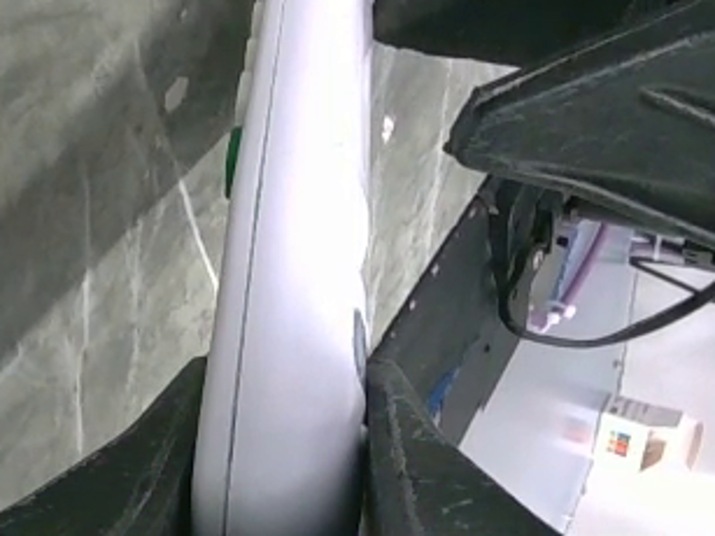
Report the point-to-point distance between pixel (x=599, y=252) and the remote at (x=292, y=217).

approx. 21.8 inches

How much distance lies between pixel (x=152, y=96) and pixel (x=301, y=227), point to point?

approx. 2.7 inches

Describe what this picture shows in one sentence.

A long, smooth white object with rounded edges is seen close up between black gripper fingers, with a grey streaked surface behind it and a pale area with a small box on the right.

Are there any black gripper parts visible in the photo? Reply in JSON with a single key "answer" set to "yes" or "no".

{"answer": "yes"}

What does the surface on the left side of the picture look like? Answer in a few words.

Grey with pale, marble-like streaks

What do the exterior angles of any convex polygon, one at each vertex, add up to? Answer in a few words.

360 degrees

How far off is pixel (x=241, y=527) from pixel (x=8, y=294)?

approx. 3.1 inches

